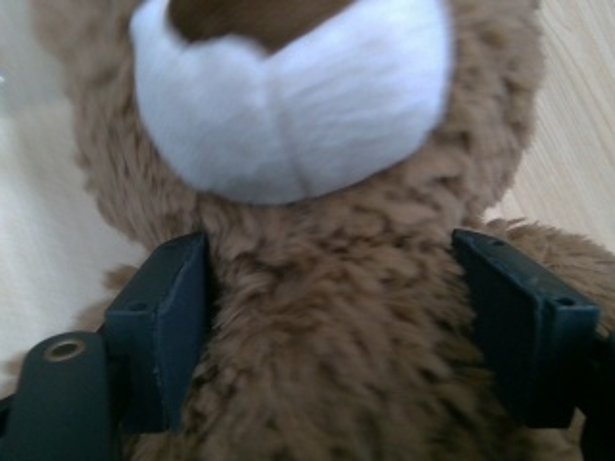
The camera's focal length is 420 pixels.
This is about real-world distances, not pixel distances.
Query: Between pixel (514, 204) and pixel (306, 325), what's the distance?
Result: 7.1 inches.
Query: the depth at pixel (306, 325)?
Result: 3.2 inches.
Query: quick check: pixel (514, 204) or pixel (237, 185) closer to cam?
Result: Pixel (237, 185).
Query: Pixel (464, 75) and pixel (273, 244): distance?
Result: 2.2 inches.
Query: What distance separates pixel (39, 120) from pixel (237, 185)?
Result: 4.4 inches.
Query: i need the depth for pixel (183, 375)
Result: 3.0 inches.
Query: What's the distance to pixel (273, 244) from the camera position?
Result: 3.6 inches.
